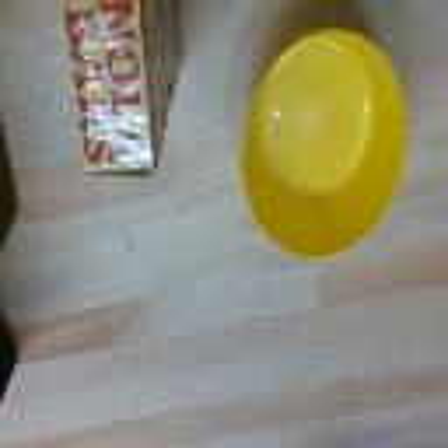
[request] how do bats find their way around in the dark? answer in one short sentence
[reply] most bats use echolocation, listening for the echoes of their own calls.
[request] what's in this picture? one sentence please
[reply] a yellow bowl or dish sits on a light wooden surface near a box with red lettering, with some dark shapes at the left edge.
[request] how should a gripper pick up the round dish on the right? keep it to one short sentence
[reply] pinch it gently by the rim and keep it steady as you lift.
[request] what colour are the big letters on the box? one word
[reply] red
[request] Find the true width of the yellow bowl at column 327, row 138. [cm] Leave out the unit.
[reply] 10.8
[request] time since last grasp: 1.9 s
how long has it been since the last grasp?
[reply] 1.9 seconds
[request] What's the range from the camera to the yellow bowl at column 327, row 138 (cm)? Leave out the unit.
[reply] 32.0
